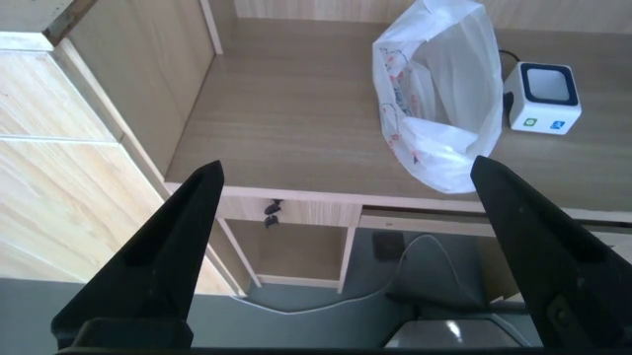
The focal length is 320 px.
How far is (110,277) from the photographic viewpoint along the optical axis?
0.078 m

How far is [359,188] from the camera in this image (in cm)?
51.7

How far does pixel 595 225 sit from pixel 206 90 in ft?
2.430

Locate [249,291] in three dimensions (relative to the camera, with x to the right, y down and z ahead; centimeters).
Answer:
(-22.0, 36.4, 114.1)

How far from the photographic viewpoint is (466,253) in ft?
3.954

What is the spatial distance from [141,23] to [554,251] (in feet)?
1.701

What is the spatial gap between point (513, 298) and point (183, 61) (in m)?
1.079

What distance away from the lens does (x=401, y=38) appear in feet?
1.995

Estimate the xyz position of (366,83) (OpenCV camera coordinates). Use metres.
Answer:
(0.107, -0.205, 0.657)

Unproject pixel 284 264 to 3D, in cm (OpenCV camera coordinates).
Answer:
(-9.2, 25.7, 107.5)

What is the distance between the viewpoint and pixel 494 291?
1072 millimetres

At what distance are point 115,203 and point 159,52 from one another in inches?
10.57

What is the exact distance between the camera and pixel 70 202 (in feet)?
1.899

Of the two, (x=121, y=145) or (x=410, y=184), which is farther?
(x=410, y=184)

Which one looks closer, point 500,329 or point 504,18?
point 504,18

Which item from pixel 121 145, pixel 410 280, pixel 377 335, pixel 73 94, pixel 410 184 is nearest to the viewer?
pixel 73 94

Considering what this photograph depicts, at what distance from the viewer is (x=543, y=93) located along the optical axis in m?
0.556

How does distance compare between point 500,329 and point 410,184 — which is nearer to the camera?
point 410,184

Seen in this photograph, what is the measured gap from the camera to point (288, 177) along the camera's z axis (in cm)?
52.9

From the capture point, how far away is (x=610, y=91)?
645 millimetres

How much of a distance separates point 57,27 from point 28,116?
14.6cm

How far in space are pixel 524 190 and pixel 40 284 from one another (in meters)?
1.573

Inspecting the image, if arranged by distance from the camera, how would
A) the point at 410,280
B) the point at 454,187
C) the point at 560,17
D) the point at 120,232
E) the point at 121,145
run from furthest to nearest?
the point at 410,280 → the point at 560,17 → the point at 120,232 → the point at 454,187 → the point at 121,145
